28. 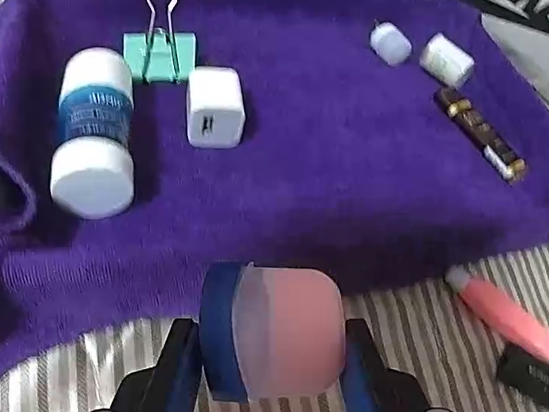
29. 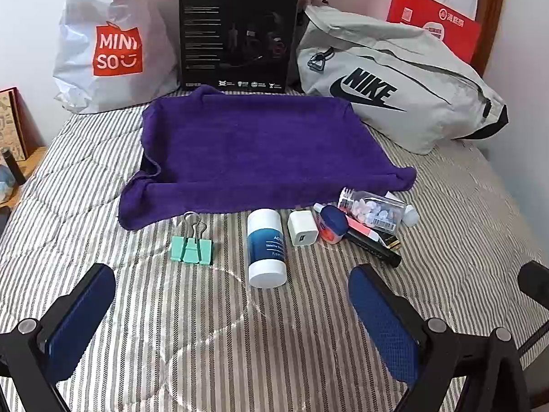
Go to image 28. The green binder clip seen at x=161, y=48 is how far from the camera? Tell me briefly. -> Its depth is about 24.8 cm.
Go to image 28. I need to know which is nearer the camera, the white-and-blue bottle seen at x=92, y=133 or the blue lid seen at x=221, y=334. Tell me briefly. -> The blue lid sits closer.
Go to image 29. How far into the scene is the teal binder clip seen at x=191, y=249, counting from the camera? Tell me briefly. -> Approximately 27.6 cm.
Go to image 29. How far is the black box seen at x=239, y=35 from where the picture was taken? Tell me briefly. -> Estimated at 45.0 cm.
